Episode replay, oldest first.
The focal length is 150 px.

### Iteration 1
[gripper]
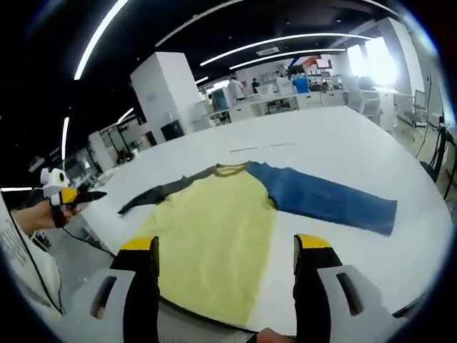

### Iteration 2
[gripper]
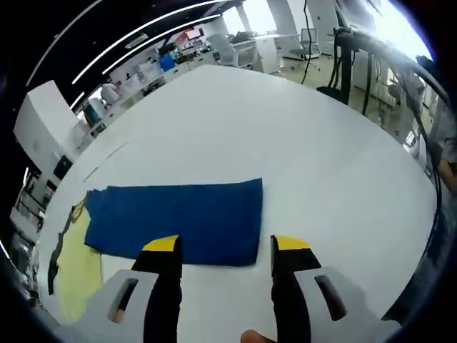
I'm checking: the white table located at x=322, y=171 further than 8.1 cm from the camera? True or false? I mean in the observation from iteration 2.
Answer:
True
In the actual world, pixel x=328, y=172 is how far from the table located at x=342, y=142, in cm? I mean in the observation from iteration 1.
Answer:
20.0 cm
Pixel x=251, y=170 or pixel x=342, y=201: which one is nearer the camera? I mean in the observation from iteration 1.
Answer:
Pixel x=342, y=201
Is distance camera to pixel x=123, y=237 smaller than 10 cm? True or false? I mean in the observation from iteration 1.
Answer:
False
